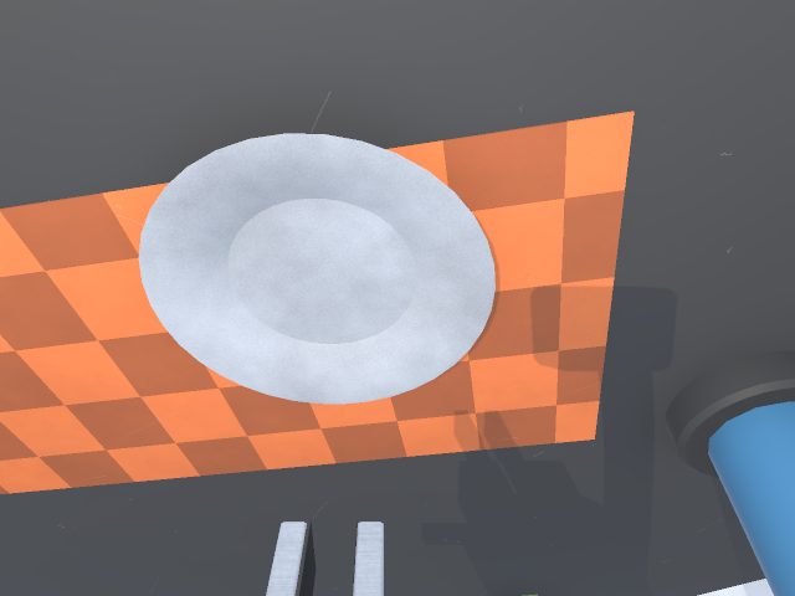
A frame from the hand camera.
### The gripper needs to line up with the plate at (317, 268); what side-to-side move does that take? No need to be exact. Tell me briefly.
23 millimetres left or so.

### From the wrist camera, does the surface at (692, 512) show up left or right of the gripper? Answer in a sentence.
For the surface at (692, 512), it's right.

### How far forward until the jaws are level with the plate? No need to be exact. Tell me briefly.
Close to 153 millimetres.

